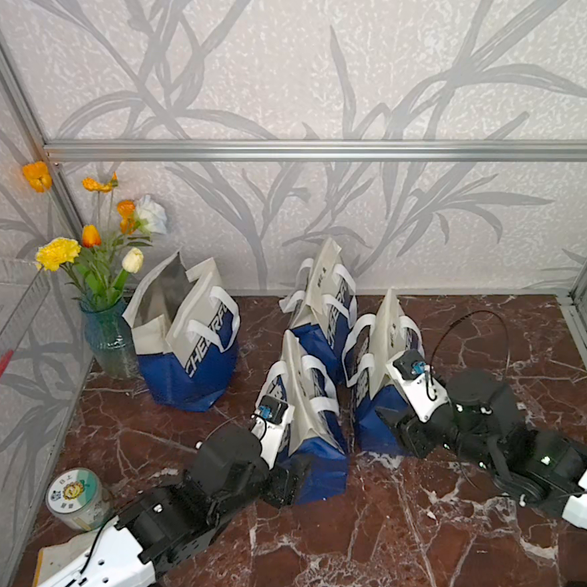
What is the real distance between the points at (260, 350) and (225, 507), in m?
0.564
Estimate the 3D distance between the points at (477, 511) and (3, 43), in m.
1.144
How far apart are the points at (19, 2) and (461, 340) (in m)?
1.031
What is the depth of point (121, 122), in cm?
93.8
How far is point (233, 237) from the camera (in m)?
1.147
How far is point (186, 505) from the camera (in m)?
0.566
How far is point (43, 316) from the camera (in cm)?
100.4
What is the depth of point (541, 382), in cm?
107.1
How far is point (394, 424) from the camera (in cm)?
64.8
